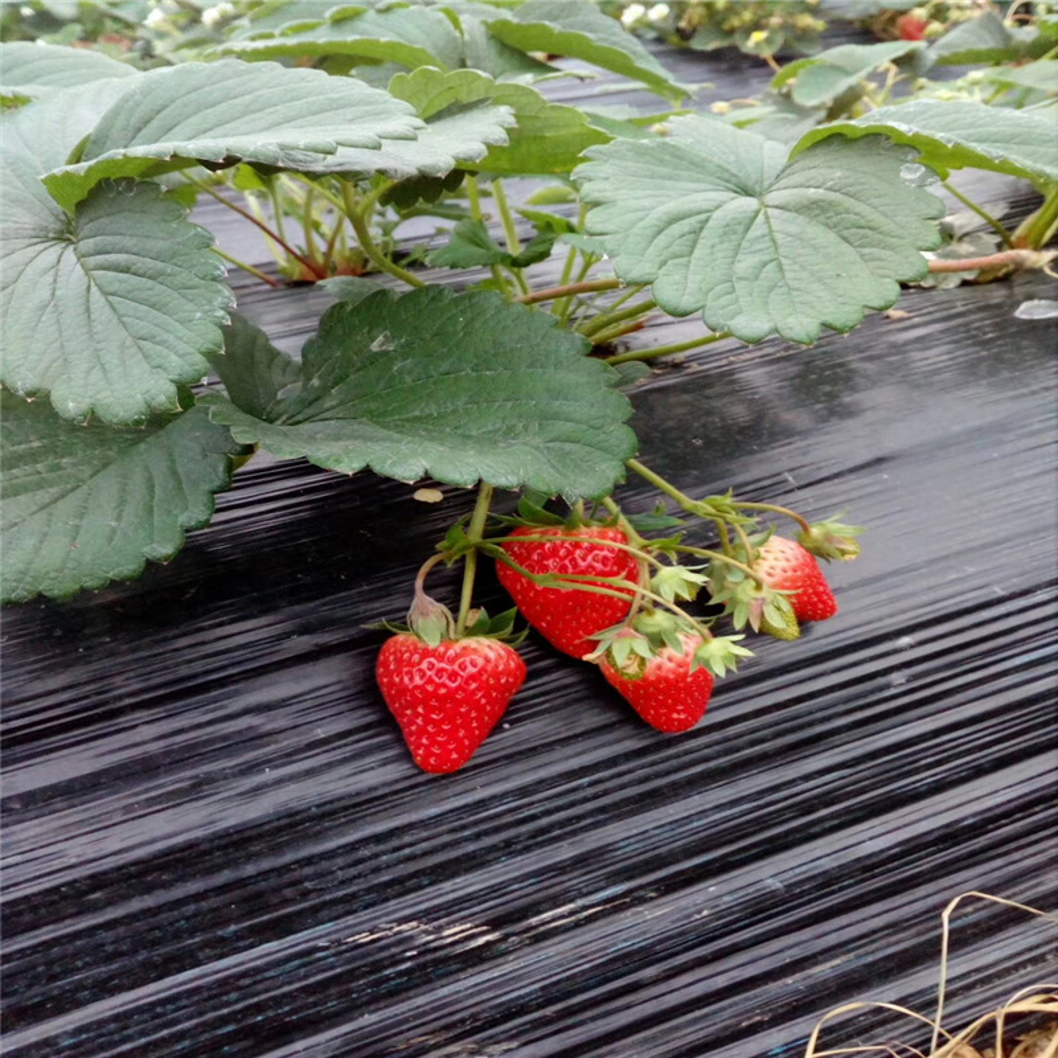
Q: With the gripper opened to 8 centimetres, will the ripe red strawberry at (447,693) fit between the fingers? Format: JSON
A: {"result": true}
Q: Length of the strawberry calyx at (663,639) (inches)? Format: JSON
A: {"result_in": 1.4}
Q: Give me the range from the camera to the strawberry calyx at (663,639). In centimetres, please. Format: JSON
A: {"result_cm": 31.7}
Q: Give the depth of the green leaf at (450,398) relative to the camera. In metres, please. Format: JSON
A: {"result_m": 0.324}
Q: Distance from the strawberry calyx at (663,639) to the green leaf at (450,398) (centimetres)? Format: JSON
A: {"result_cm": 7.9}
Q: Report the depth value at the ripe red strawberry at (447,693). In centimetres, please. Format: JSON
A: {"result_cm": 31.9}
